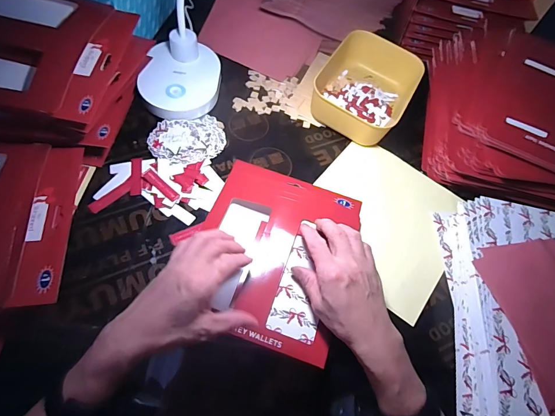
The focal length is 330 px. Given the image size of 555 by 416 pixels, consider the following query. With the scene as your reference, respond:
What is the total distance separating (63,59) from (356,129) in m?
0.40

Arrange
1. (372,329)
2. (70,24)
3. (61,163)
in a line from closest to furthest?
1. (372,329)
2. (61,163)
3. (70,24)

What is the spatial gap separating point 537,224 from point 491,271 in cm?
11.3

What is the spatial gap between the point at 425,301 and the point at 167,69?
0.50 m

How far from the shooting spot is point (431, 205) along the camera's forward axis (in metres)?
0.50

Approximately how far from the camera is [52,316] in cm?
37.0

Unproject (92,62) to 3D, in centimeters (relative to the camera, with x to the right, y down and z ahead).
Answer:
(-23.7, -18.6, 44.5)

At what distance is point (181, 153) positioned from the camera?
1.575 ft

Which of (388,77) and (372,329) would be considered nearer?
(372,329)

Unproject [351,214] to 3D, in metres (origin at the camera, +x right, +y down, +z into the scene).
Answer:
(0.104, 0.011, 0.469)

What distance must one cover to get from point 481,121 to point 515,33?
0.21 metres

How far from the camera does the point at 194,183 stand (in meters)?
0.46

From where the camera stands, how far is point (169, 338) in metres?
0.29

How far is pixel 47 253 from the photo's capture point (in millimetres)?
347

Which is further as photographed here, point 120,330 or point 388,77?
point 388,77

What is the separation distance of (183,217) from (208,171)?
0.256 feet

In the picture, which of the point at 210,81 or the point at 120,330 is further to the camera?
the point at 210,81

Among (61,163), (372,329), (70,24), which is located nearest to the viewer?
(372,329)

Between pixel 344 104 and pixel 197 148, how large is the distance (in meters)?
0.25

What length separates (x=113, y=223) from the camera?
428mm

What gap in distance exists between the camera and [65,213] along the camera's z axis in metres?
0.37

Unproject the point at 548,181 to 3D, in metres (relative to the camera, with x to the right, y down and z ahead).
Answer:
(0.362, -0.035, 0.447)

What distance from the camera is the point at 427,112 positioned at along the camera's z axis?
1.903 feet
